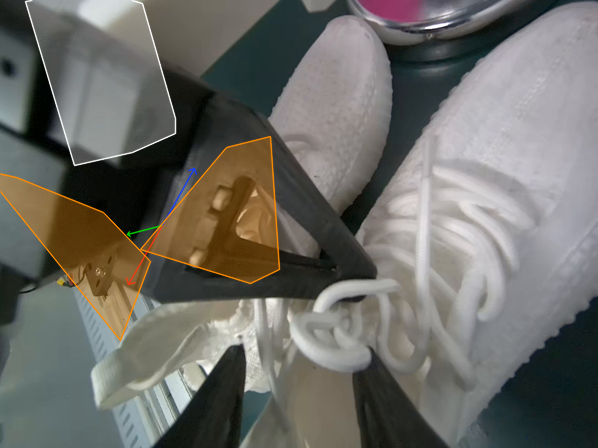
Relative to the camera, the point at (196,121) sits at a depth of 67 mm.
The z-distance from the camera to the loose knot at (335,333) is 92 mm.
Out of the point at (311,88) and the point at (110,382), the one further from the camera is the point at (311,88).
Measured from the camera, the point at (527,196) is 105 mm away.
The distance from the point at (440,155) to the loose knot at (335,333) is 90 mm.
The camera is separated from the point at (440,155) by 120 mm.
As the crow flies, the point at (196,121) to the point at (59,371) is 474 mm.
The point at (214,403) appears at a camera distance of 67 mm.
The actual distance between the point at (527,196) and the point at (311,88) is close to 130 mm.
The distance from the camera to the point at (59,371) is 347 mm.
